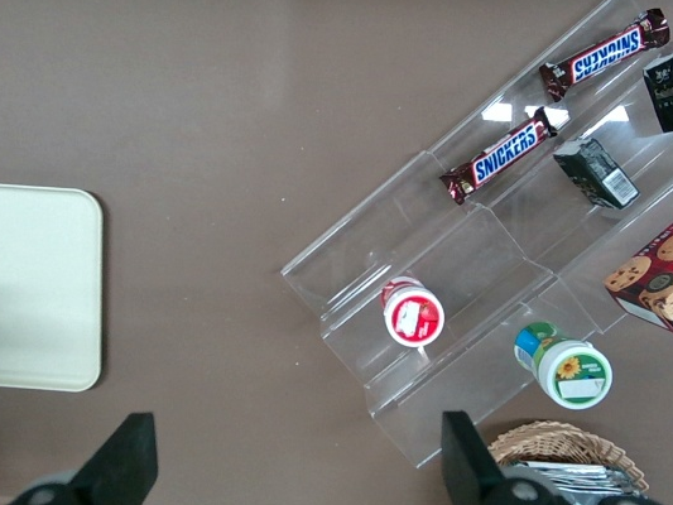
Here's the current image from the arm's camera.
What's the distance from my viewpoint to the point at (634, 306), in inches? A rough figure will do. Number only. 18
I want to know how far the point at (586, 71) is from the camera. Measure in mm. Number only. 529
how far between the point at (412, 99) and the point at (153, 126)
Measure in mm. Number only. 310
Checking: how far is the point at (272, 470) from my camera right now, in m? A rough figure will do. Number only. 0.66
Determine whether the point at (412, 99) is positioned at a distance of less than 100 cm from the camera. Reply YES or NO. YES
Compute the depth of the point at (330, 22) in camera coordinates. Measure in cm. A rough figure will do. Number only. 57
